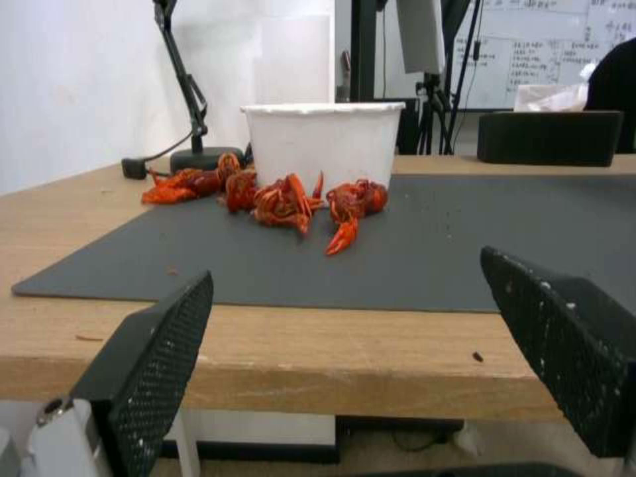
sensor-to-surface at <452, 222> distance - 0.34 meters.
sensor-to-surface at <264, 213> distance - 0.34 meters.
sensor-to-surface at <426, 260> distance - 0.27 meters.
sensor-to-surface at <91, 436> distance - 0.06 meters.
sensor-to-surface at <88, 80> distance - 0.78 meters.
